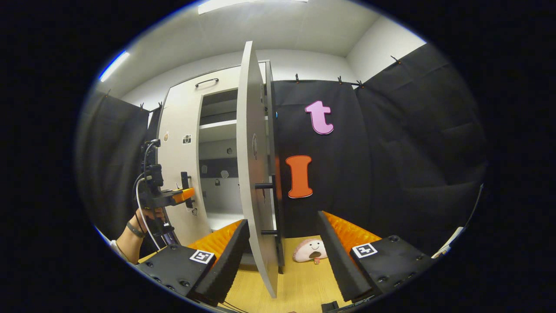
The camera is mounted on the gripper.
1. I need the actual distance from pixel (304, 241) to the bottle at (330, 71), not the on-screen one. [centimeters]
No bottle visible
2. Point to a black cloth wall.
(391, 152)
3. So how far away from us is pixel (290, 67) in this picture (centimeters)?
Approx. 139.6 centimetres
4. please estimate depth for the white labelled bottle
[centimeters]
Not in view
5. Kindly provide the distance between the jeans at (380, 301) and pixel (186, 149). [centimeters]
Jeans not visible
